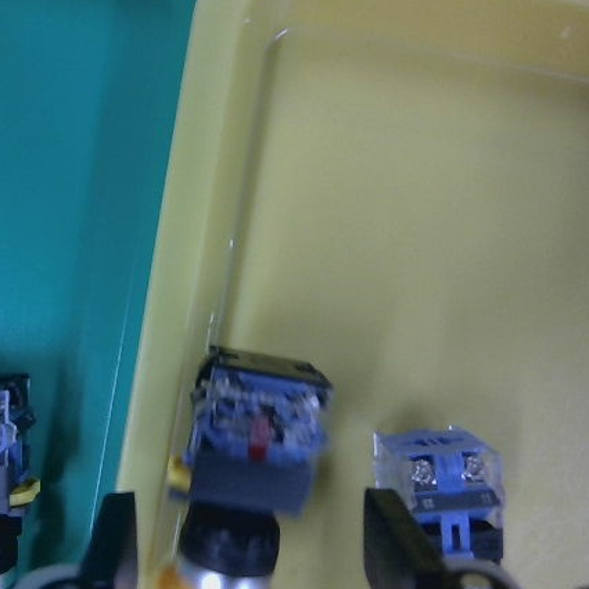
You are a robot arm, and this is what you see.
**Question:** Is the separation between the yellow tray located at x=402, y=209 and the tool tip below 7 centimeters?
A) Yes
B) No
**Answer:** B)

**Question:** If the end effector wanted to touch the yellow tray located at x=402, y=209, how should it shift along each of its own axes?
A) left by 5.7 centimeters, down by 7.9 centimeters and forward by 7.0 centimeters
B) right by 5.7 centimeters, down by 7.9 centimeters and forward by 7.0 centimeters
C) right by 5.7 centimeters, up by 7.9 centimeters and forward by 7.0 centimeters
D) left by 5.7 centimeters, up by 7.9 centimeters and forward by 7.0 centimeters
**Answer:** C)

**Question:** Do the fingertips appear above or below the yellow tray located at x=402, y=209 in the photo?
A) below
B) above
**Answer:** A)

